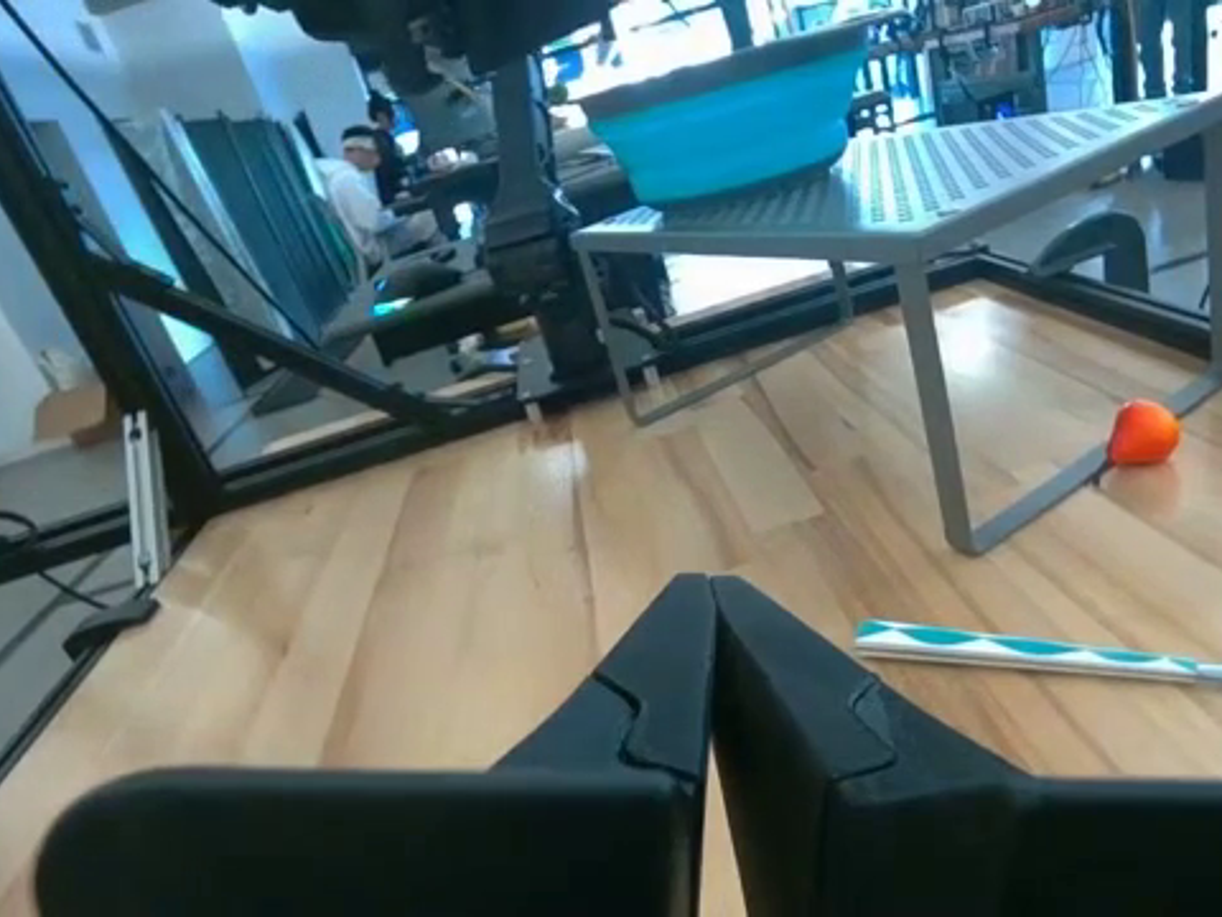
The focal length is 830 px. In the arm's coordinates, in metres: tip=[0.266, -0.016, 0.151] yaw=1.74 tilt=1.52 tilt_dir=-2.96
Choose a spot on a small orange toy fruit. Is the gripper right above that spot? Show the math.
Small orange toy fruit: at (1144, 441)
Spot straight below the gripper: below the image
Offset right in the image ≈ 0.203 m
Offset up in the image ≈ 0.281 m
Image right, in the arm's axes = (cos(yaw), sin(yaw)) = (cos(1.74), sin(1.74)) = (-0.168, 0.986)
Image up, in the arm's axes = (-sin(yaw), cos(yaw)) = (-0.986, -0.168)
Move = offset right × image right + offset up × image up = 0.203 × (-0.168, 0.986) + 0.281 × (-0.986, -0.168) = (-0.311, 0.153) m
Target = tip + move = (0.266, -0.016) + (-0.311, 0.153) = (-0.045, 0.137) m
Distance to move = √((-0.311)² + 0.153²) = 0.347 m
Lined up (within 0.02 m)? 0.347 ≥ 0.02, so no
